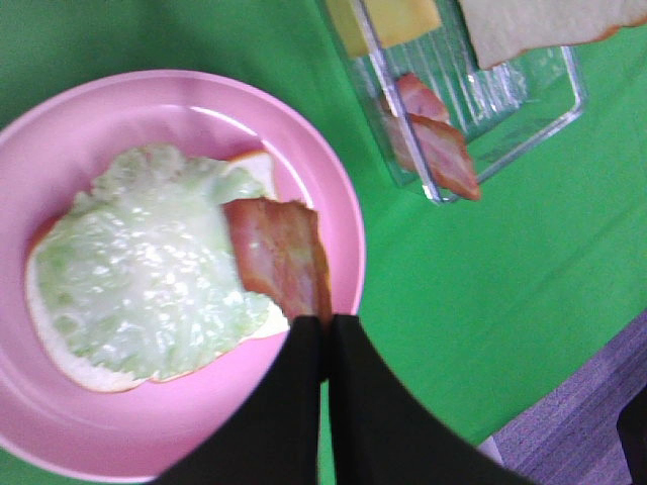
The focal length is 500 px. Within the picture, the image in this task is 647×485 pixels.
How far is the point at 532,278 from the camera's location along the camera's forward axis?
0.40m

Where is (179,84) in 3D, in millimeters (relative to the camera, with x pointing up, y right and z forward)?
(66, -69, 243)

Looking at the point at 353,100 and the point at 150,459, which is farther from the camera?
the point at 353,100

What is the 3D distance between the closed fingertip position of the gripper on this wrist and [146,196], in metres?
0.16

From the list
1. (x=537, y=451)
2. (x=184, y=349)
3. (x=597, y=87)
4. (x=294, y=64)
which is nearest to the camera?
(x=184, y=349)

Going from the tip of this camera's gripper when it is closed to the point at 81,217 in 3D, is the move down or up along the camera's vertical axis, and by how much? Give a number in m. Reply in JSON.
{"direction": "up", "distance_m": 0.033}

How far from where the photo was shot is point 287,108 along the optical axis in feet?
0.86

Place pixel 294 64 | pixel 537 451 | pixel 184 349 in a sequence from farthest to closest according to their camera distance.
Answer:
pixel 537 451, pixel 294 64, pixel 184 349

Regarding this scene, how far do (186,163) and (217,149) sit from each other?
23 mm

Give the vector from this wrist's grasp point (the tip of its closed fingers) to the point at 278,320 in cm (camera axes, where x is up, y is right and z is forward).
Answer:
(-2.6, -2.5, 16.5)

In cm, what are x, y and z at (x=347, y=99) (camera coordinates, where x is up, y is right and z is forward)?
(7.6, 1.6, 31.4)

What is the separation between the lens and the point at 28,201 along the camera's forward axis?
0.784ft

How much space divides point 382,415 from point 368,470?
1.5cm

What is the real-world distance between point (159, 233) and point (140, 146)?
4.7cm

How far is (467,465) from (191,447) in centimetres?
25.0

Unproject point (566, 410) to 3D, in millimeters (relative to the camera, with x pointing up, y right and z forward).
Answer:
(-619, 797, 1638)

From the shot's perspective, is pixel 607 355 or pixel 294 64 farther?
pixel 607 355

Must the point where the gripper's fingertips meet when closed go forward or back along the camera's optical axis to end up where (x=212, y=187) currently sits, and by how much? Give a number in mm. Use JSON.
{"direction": "forward", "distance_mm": 137}

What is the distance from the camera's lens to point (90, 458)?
25.0 centimetres

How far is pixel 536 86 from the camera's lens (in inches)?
14.81

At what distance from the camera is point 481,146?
357mm

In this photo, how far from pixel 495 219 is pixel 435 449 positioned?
13.17 inches

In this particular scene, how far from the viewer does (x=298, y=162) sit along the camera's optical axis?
0.935 ft

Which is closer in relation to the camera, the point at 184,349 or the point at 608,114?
the point at 184,349

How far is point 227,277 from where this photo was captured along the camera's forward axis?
263 mm

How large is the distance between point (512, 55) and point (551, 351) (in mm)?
248

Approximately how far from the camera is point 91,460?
25.0 cm
